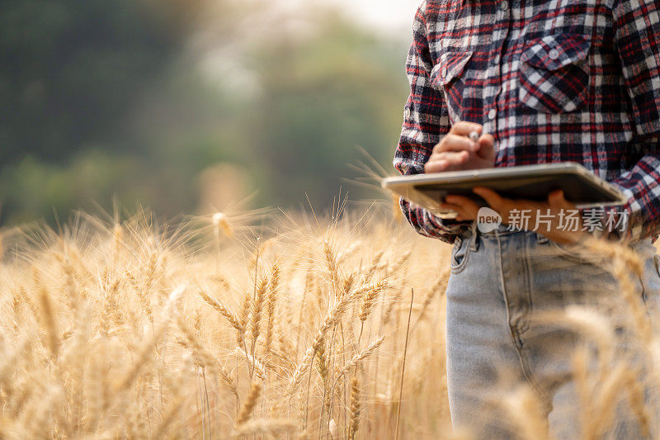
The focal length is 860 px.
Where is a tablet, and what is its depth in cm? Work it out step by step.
Pixel: (508, 185)
Opposite edges: (383, 186), (620, 190)
Apparent size = √((620 − 383)² + (190 − 186)²) = 237 px
True size ≈ 28.6 cm
Depth = focal length × true size / apparent size = 860 × 28.6 / 237 = 103.8 cm
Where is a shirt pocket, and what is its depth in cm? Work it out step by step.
Pixel: (555, 73)
Opposite edges: (541, 111), (569, 34)
Apparent size = √((569 − 541)² + (111 − 34)²) = 82 px
True size ≈ 11.4 cm
Depth = focal length × true size / apparent size = 860 × 11.4 / 82 = 119.6 cm
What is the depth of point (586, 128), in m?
1.19
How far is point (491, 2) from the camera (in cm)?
130.4
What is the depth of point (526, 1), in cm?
125.8
